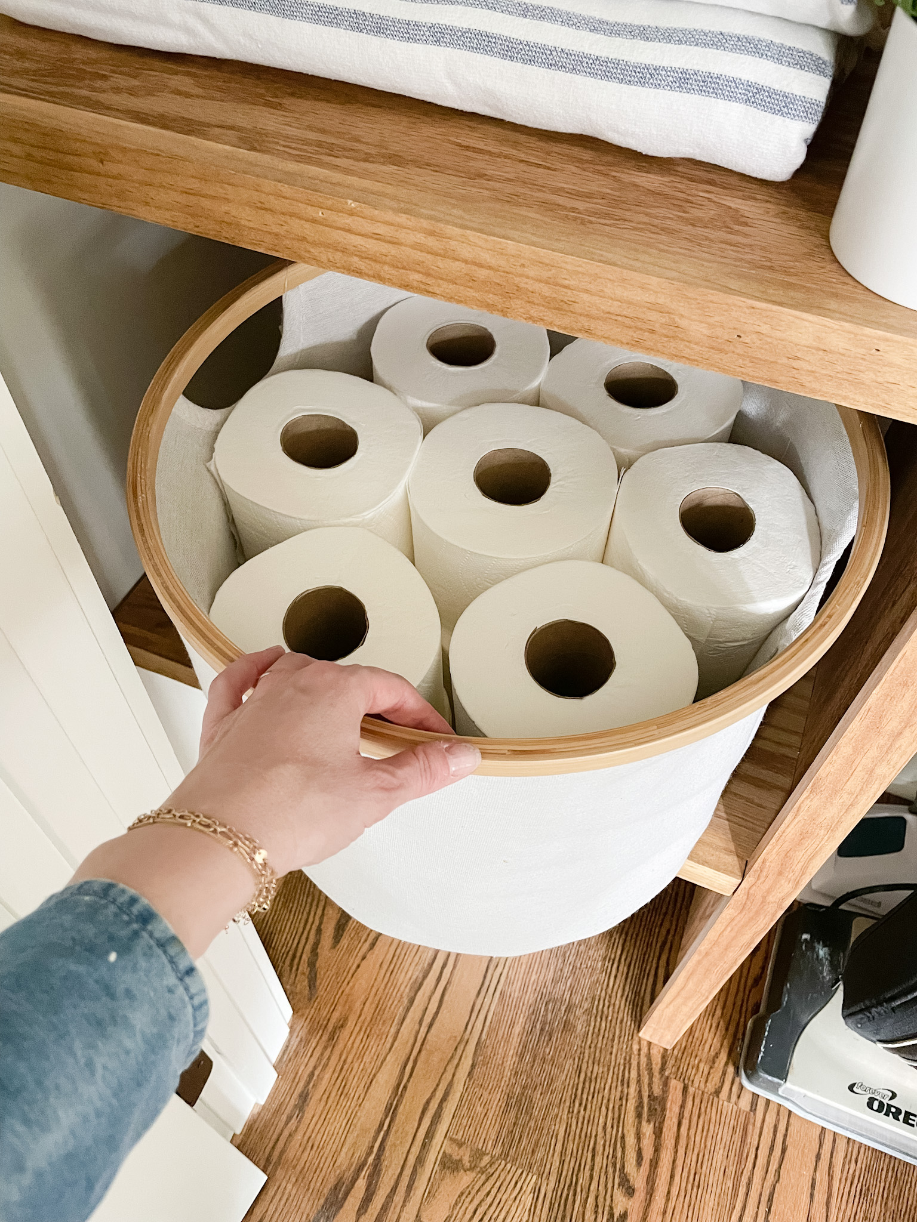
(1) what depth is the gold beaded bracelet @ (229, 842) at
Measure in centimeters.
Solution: 50.6 centimeters
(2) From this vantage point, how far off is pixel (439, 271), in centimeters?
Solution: 56.4 centimeters
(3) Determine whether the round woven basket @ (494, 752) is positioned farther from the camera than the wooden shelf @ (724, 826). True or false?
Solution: false
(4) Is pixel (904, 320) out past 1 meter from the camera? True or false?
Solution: false
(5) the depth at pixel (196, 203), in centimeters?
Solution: 59.5 centimeters
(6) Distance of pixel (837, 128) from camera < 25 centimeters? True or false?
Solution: false
